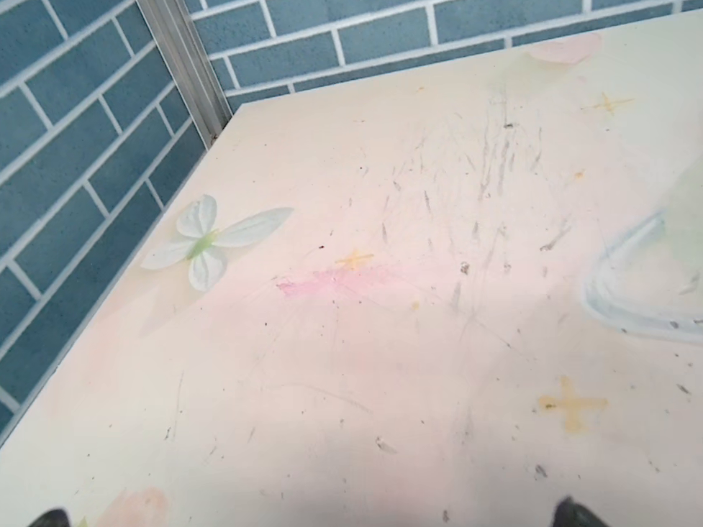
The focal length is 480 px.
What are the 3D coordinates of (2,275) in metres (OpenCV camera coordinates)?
(-0.258, 0.008, 0.334)

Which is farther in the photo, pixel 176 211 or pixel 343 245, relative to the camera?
pixel 176 211

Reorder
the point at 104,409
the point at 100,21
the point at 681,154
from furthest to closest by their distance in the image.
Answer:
the point at 100,21 > the point at 681,154 > the point at 104,409

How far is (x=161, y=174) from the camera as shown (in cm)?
49.5

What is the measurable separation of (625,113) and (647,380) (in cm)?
18.9

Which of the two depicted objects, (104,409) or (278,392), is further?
(104,409)

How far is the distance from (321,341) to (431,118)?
8.23 inches

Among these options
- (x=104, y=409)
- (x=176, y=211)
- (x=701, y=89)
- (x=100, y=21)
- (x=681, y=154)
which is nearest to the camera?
(x=104, y=409)

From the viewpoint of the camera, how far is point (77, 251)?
1.286 ft

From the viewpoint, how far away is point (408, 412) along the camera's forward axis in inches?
8.54

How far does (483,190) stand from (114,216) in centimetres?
32.7

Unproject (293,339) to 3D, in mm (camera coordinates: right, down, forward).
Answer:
(-34, 39, 264)

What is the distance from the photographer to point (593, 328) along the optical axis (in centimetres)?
22.3

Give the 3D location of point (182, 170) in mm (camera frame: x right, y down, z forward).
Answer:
(-194, -97, 529)

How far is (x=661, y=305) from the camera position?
0.223m

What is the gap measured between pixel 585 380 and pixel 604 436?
0.074 feet

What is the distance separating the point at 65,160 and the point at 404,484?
0.365 metres

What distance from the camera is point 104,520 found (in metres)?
0.216

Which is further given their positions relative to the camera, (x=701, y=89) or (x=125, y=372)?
(x=701, y=89)

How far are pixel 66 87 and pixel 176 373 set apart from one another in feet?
0.897

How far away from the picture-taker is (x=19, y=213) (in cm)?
34.8

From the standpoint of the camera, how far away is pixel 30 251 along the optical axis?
0.356 metres

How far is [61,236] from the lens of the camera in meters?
0.381
